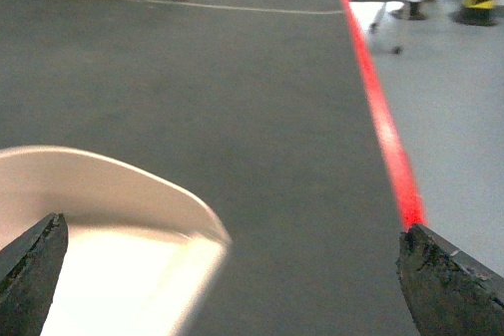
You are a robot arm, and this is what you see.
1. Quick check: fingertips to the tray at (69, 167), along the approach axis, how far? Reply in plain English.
Something like 5.5 in.
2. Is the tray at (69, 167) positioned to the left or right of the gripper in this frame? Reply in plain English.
Left, I think.
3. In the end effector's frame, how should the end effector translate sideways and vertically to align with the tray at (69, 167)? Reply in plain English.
Move 3.7 in left and 3.3 in down.
